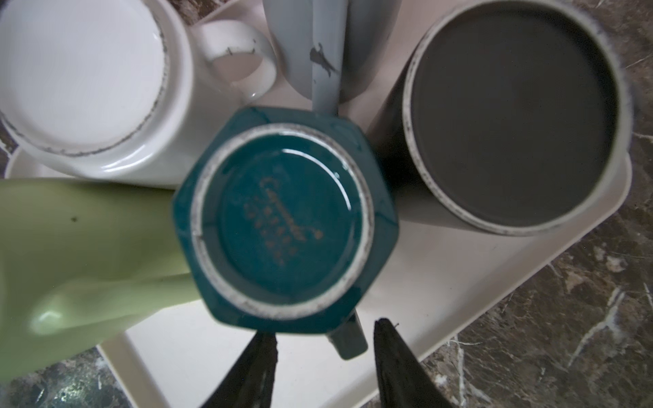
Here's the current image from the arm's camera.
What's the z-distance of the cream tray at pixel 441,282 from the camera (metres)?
0.172
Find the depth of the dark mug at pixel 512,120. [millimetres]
78
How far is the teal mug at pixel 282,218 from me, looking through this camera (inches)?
2.4
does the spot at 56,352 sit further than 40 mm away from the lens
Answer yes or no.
Yes
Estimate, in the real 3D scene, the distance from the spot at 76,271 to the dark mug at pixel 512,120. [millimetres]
162
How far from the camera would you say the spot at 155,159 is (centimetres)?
9.7
